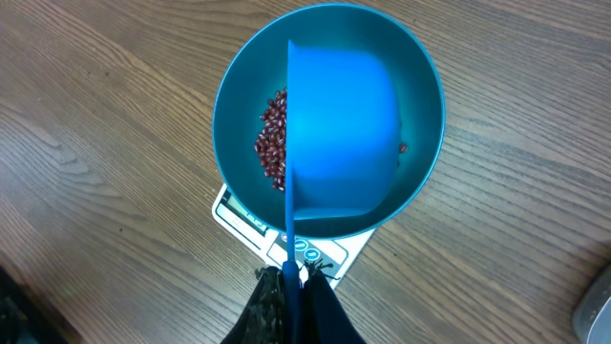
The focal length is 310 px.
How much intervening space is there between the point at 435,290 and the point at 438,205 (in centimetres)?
7.7

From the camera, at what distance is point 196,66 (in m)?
0.372

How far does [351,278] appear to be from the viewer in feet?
0.997

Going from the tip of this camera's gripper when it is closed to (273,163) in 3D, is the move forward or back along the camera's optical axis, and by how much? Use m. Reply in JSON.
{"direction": "forward", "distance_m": 0.179}

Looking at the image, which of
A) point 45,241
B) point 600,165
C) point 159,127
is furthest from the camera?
point 45,241

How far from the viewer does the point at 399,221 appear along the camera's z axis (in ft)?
0.965

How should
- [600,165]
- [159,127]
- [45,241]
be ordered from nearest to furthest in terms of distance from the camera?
[600,165], [159,127], [45,241]

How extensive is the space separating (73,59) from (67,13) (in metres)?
0.071

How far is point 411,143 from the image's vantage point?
0.805 ft

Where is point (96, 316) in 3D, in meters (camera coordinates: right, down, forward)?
(-0.265, 0.188, 0.394)

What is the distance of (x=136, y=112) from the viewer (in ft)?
1.293

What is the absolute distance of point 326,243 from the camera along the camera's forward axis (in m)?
0.293

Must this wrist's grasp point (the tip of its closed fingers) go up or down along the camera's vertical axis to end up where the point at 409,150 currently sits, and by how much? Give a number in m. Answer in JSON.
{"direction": "up", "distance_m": 0.051}

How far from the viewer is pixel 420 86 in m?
0.217

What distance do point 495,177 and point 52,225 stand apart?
0.545 m

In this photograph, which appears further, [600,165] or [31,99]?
[31,99]

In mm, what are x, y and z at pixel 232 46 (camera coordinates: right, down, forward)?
(-82, -145, 360)

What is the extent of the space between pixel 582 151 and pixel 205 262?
1.237 feet

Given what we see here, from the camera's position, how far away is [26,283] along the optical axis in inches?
17.07

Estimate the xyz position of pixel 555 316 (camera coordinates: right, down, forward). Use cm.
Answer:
(20.9, 12.1, 25.4)

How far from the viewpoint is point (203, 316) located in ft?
1.144

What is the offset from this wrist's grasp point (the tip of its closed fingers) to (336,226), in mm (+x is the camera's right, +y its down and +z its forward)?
(25, 6, 132)

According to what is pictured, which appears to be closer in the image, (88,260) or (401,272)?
(401,272)

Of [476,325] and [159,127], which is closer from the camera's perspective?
[476,325]

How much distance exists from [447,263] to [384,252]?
56mm

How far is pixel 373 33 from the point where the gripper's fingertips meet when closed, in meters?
0.197

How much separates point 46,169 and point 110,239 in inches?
6.05
